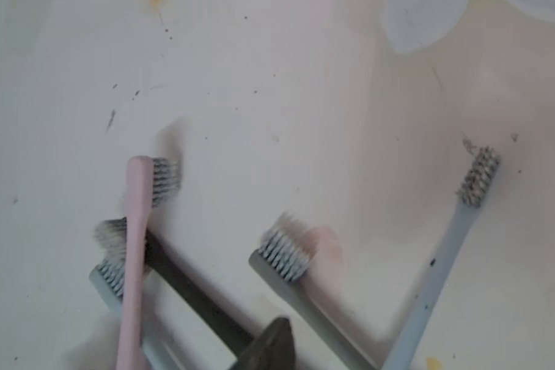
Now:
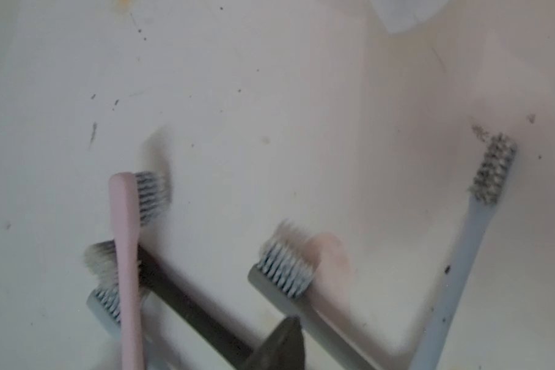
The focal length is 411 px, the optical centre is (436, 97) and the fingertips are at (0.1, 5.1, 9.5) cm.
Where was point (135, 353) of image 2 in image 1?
[134, 326]
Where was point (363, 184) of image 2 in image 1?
[361, 183]
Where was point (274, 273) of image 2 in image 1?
[273, 258]
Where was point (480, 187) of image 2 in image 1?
[466, 190]
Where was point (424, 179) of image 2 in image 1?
[417, 184]
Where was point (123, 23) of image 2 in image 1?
[151, 22]
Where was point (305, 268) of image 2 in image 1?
[303, 255]
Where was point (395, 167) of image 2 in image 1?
[392, 170]
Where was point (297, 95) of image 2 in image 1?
[308, 100]
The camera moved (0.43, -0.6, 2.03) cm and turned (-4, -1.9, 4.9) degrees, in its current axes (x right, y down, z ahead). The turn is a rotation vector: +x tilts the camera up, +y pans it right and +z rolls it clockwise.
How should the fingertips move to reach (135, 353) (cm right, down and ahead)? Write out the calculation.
In image 1: (134, 326)
Lens distortion: small
With the camera's turn undone = (134, 326) rotated by (4, 1.9, -4.9) degrees = (183, 308)
Disparity in x = 183 - 135 = 48 px
Pixels from centre = 183 - 436 = -253 px
Depth = (focal length * move right - pixels from centre * move ahead) / disparity = (411 * 0.43 - (-253) * 2.03) / 48 = (176.73 - (-513.59)) / 48 = 690.32 / 48 = 14.4 cm
Right of the camera ~ -10.6 cm
Down from the camera ~ 8.3 cm
Offset = (right, down, depth) - fingertips = (-10.6, 8.3, 14.4) - (0.1, 5.1, 9.5) = (-10.7, 3.2, 4.9) cm
Between the fingers? no
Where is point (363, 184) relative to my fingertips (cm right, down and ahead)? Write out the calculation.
In image 1: (361, 183)
Lens distortion: small
With the camera's turn undone = (361, 183) rotated by (4, 1.9, -4.9) degrees = (382, 158)
Disparity in y = 158 - 184 = -26 px
Pixels from centre = 158 - 97 = 61 px
Depth = (focal length * move down - pixels from centre * move ahead) / disparity = (411 * (-0.6) - 61 * 2.03) / (-26) = (-246.6 - 123.83) / (-26) = -370.43 / (-26) = 14.2 cm
Right of the camera ~ -2.5 cm
Down from the camera ~ 2.8 cm
Offset = (right, down, depth) - fingertips = (-2.5, 2.8, 14.2) - (0.1, 5.1, 9.5) = (-2.6, -2.3, 4.7) cm
Between the fingers? no
